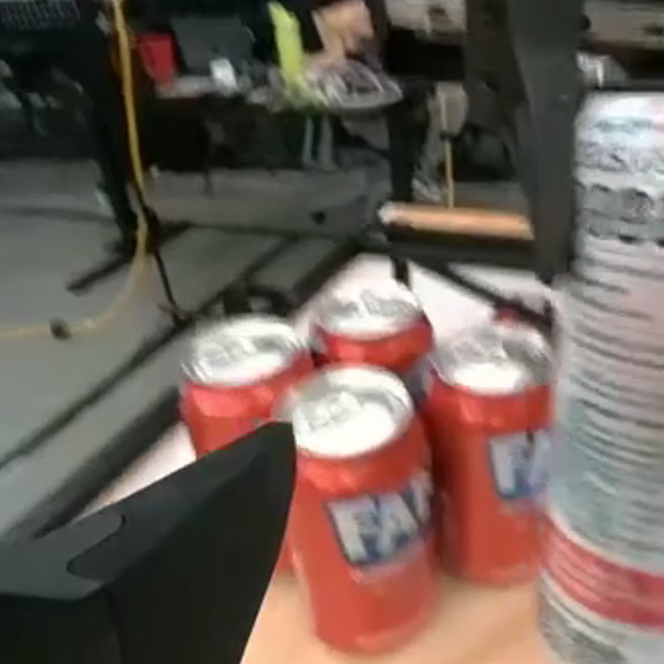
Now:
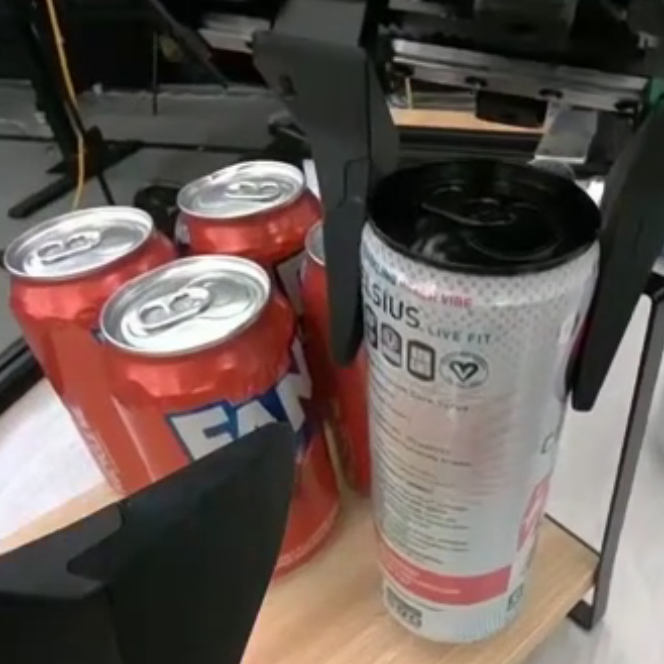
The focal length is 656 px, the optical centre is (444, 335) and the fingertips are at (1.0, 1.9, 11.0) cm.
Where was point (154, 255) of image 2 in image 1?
[298, 364]
